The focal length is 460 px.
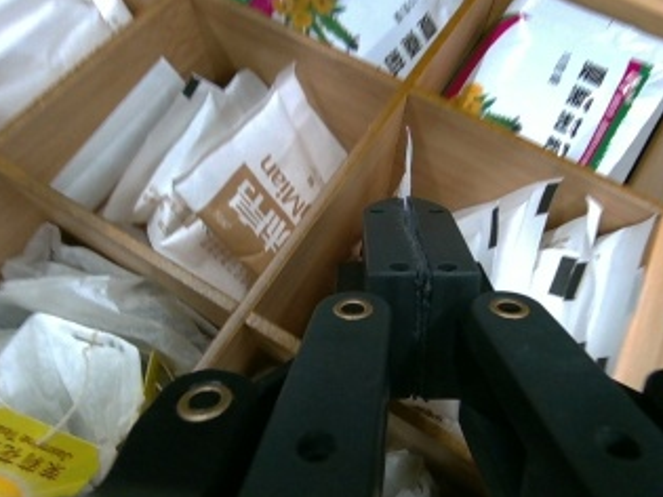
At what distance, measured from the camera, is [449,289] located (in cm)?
5.9

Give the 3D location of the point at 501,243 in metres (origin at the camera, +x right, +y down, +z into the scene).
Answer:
(0.043, -0.001, 0.112)

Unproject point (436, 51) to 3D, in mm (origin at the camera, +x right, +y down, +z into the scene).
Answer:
(29, -54, 124)

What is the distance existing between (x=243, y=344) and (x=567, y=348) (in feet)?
0.21

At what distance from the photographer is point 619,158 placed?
0.13 m

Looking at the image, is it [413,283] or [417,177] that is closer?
[413,283]

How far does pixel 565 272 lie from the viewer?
0.10 m

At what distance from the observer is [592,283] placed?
0.10m

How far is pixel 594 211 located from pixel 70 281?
11.9 centimetres

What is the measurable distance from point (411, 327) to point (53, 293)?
83 mm

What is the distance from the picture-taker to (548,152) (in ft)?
0.35

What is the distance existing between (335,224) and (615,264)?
6.7cm

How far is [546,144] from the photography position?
12.9 centimetres

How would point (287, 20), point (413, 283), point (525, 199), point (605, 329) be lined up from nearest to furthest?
point (413, 283) < point (605, 329) < point (525, 199) < point (287, 20)

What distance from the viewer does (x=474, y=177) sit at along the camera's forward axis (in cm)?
12.4

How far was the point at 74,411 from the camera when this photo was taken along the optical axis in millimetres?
97

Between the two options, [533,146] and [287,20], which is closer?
[533,146]

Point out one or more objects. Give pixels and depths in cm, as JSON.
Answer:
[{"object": "white sachet", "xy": [409, 171], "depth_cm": 13.1}]
